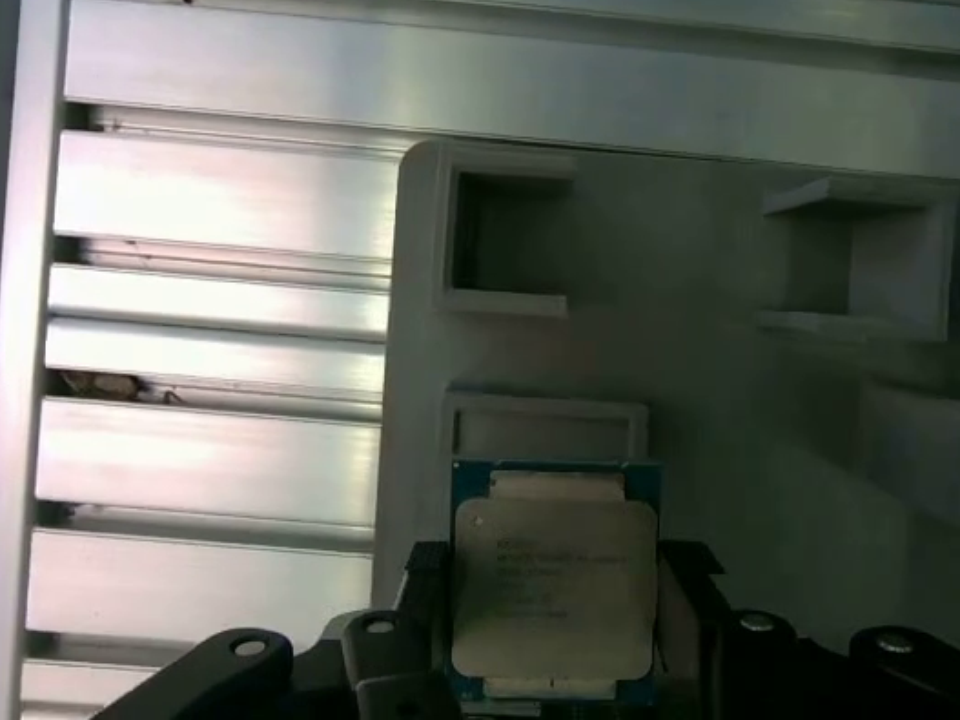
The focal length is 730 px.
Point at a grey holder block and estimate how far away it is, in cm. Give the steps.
Pixel: (869, 241)
Edge pixels: (789, 253), (949, 266)
Span in the image = sqrt((949 - 789)**2 + (266 - 253)**2) = 161 px
Real span ~ 4.5 cm
Distance from the camera = focal length * real span / span in the image = 730 * 4.5 / 161 = 20.4 cm
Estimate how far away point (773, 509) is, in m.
0.21
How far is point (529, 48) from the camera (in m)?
0.21
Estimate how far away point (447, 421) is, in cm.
19.8
